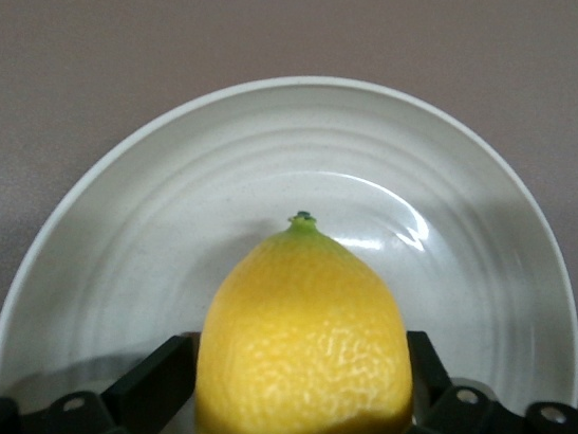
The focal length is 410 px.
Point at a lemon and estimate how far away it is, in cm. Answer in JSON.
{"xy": [303, 364], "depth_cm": 9.4}
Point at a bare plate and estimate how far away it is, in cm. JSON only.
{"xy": [123, 271], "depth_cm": 13.3}
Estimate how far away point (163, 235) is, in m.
0.138
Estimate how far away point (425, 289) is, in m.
0.162
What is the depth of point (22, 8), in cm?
14.2
